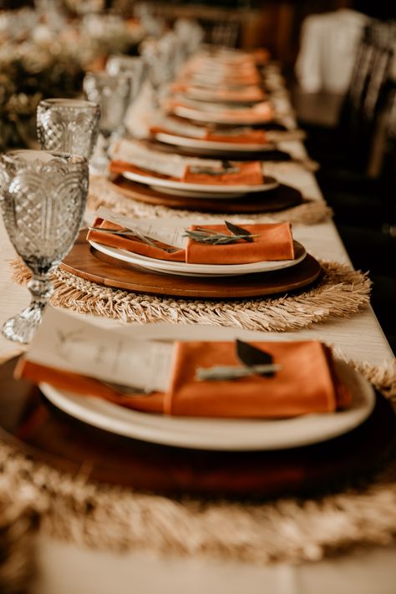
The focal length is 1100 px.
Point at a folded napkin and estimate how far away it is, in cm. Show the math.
Pixel: (224, 396)
Opposite edges: (18, 376), (342, 383)
Size in pixels = sqrt((342 - 18)^2 + (383 - 376)^2) = 324 px
Physical size ≈ 29.2 cm
Distance from the camera = focal length * physical size / size in pixels = 1100 * 29.2 / 324 = 99.1 cm
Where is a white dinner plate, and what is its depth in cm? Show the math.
Pixel: (220, 427)
Opposite edges: (43, 392), (363, 419)
Size in pixels = sqrt((363 - 43)^2 + (419 - 392)^2) = 321 px
Physical size ≈ 28.3 cm
Distance from the camera = focal length * physical size / size in pixels = 1100 * 28.3 / 321 = 97.0 cm
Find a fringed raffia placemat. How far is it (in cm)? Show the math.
Pixel: (219, 312)
Opposite edges: (16, 280), (367, 302)
Size in pixels = sqrt((367 - 16)^2 + (302 - 280)^2) = 352 px
Physical size ≈ 40.3 cm
Distance from the camera = focal length * physical size / size in pixels = 1100 * 40.3 / 352 = 125.9 cm
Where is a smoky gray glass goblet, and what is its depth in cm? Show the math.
Pixel: (109, 109)
Opposite edges: (104, 172), (109, 73)
Size in pixels = sqrt((109 - 104)^2 + (172 - 73)^2) = 99 px
Physical size ≈ 16.8 cm
Distance from the camera = focal length * physical size / size in pixels = 1100 * 16.8 / 99 = 186.7 cm
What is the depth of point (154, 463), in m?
0.939
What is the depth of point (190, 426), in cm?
97.1
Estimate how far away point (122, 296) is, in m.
1.268
